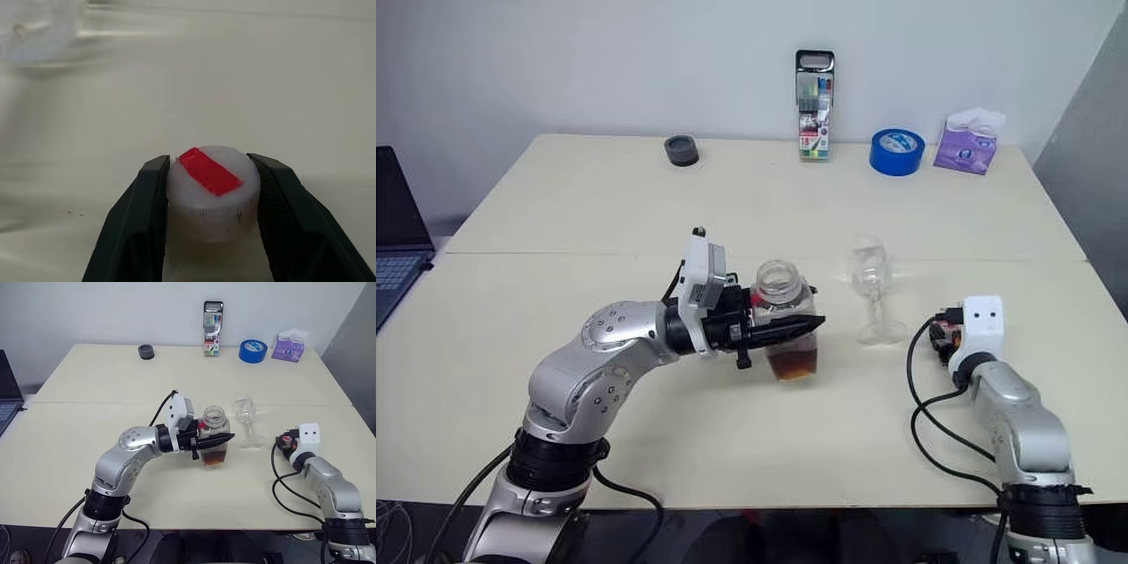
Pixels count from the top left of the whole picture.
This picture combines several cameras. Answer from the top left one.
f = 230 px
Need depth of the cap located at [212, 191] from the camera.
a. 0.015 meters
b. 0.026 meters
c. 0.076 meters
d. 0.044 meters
c.
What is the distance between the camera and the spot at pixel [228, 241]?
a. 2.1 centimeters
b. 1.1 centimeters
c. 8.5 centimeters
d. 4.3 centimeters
c.
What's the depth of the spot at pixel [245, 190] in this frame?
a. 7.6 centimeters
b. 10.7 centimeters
a.
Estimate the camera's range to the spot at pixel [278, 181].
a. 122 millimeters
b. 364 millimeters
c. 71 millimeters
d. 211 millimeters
c.
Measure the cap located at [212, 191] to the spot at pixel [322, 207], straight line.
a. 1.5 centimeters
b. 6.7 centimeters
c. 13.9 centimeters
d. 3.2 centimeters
d.
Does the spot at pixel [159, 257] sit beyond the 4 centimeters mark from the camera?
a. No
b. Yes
b.
